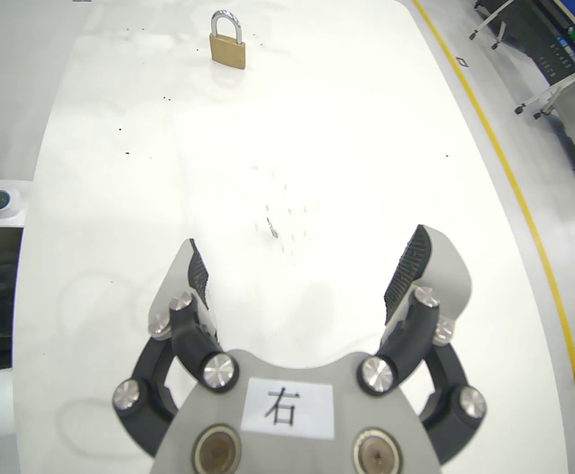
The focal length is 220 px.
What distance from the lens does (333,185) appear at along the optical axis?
0.836 ft

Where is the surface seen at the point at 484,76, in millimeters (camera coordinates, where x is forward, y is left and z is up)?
(1862, -1763, 1383)

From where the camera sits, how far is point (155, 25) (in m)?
0.29

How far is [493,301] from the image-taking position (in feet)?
0.83

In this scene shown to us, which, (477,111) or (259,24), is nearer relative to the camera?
(259,24)

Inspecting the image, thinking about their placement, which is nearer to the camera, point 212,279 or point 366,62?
point 212,279

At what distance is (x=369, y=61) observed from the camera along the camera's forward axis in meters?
0.35

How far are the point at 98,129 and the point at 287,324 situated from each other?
0.30 meters

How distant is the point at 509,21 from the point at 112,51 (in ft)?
11.42

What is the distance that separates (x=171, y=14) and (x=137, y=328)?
1.436 feet

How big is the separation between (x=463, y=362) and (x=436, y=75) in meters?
0.45

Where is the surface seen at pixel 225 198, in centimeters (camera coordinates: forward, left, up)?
(22.3, 7.1, 2.8)

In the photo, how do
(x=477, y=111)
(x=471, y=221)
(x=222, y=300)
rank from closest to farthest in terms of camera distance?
(x=222, y=300)
(x=471, y=221)
(x=477, y=111)

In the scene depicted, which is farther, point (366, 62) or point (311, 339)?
point (366, 62)

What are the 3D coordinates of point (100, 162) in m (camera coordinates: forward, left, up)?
(0.212, 0.206, 0.067)

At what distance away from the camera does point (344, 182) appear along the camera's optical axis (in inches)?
10.22

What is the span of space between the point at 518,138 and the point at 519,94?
0.71m

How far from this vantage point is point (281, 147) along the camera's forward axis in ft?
0.84

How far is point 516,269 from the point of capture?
0.903 feet

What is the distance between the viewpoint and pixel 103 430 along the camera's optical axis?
0.14m

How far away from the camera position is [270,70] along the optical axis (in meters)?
0.29

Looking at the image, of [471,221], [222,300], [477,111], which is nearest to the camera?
[222,300]

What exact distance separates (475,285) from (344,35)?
1.431ft
